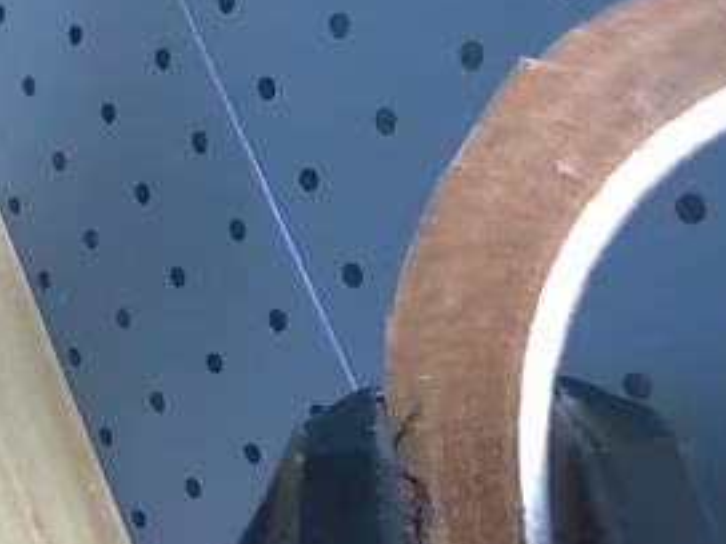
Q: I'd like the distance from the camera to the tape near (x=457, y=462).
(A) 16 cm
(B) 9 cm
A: (B)
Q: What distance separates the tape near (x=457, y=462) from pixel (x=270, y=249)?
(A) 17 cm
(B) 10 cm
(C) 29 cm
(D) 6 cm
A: (A)
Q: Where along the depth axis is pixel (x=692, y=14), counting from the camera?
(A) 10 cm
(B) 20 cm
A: (A)
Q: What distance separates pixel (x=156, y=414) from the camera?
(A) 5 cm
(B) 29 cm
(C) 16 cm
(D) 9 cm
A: (B)
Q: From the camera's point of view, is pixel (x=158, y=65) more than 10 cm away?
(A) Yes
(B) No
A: (A)
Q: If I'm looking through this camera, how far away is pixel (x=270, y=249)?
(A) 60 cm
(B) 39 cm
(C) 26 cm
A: (C)
